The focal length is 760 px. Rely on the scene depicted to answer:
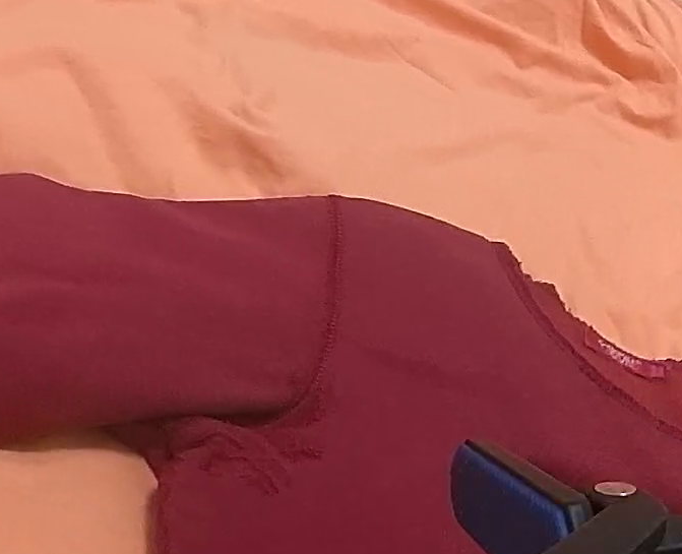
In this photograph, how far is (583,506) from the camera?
4.19 inches

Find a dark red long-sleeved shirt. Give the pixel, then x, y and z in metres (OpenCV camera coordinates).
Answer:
[409,374], at (0.029, 0.040, 0.316)

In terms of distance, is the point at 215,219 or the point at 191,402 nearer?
the point at 191,402

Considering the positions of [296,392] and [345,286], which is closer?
[296,392]

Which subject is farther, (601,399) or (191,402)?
(601,399)

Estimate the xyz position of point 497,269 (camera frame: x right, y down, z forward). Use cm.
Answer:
(8.1, -0.3, 38.7)

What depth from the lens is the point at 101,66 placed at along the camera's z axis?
39.6 centimetres

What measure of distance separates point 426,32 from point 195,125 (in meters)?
0.346

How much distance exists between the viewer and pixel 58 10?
0.446m

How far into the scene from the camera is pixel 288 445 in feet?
0.879

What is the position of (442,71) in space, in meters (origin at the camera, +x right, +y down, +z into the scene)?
(0.089, -0.172, 0.626)

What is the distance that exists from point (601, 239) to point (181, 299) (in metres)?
0.318

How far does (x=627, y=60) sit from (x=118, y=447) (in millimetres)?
683

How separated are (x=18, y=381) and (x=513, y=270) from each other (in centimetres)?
26.1

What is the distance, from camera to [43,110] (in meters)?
0.351

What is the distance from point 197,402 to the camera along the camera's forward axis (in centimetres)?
25.7

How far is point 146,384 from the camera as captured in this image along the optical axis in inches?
9.69

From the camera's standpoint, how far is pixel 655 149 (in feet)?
2.255
